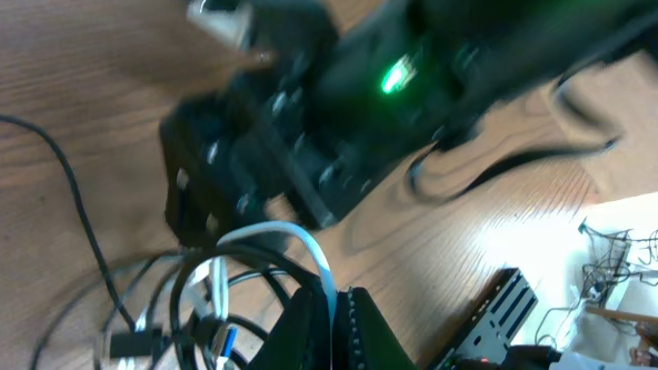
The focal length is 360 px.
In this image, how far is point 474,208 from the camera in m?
0.55

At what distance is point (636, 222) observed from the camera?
87.11 inches

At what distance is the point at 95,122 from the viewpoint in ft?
1.12

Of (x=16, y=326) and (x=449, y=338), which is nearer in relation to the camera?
(x=16, y=326)

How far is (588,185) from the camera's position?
0.72m

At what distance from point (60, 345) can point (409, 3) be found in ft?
1.16

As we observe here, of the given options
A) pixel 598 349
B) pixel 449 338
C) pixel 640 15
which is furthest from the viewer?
pixel 598 349

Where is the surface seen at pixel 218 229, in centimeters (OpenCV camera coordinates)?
(-4.3, 1.7, 14.1)

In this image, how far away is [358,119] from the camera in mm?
121

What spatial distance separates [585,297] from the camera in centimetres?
197.9

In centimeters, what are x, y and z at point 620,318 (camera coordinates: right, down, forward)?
(151.5, 69.3, 184.6)

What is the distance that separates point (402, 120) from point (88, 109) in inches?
13.60

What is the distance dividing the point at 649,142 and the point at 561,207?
0.19 metres

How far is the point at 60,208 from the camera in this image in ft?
1.03

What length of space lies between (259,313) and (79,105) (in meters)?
0.27

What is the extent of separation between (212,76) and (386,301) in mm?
334

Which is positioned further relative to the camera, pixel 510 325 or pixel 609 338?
pixel 609 338

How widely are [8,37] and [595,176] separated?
0.94 metres

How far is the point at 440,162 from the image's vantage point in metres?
0.54

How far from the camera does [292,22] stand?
173 millimetres

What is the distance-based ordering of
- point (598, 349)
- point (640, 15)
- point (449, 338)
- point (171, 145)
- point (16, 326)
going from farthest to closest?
1. point (598, 349)
2. point (449, 338)
3. point (16, 326)
4. point (171, 145)
5. point (640, 15)

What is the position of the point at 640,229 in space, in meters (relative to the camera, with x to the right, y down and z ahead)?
(1.933, 0.276, 2.195)

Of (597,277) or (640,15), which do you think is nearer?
(640,15)
